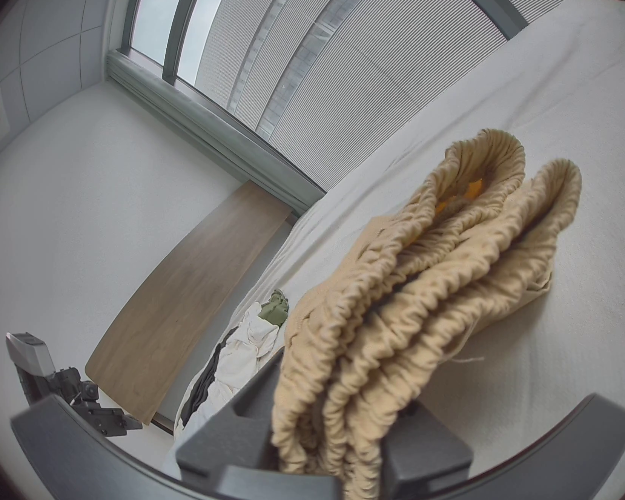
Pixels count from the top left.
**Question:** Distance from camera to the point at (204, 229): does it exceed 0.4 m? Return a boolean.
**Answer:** True

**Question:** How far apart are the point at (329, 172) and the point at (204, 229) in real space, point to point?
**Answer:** 0.814 m

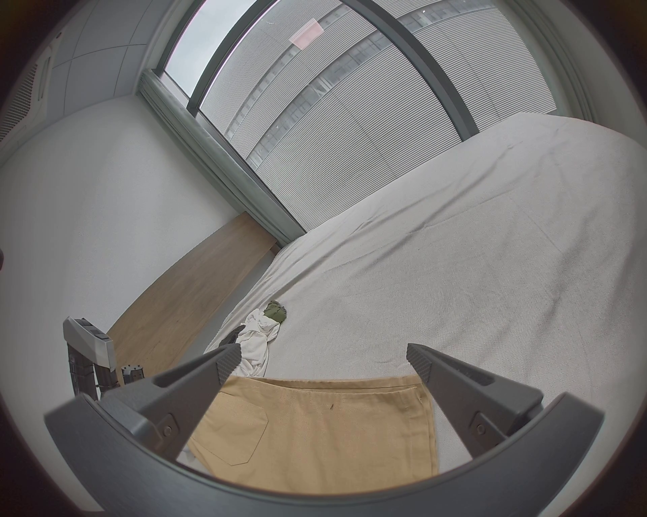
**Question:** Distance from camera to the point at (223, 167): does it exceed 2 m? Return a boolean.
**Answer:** False

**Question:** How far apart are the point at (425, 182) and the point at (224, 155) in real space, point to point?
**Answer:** 1.353 m

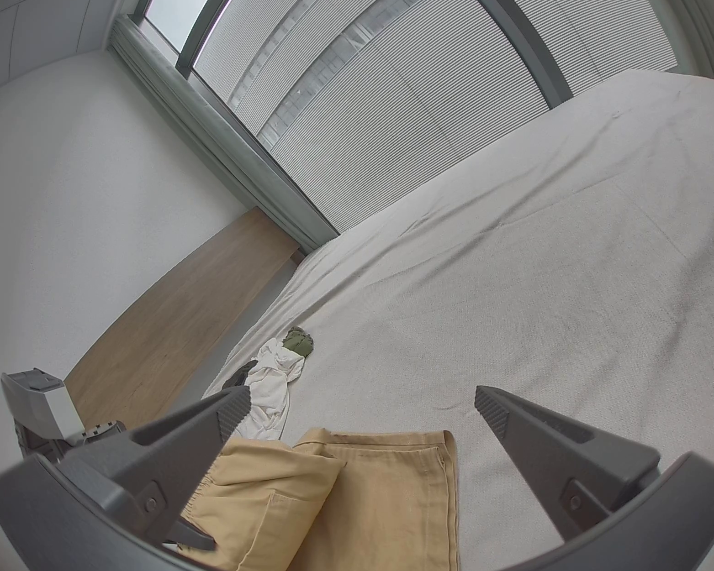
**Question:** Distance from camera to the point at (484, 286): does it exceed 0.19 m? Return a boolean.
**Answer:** True

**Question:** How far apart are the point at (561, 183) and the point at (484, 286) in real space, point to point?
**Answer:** 0.266 m

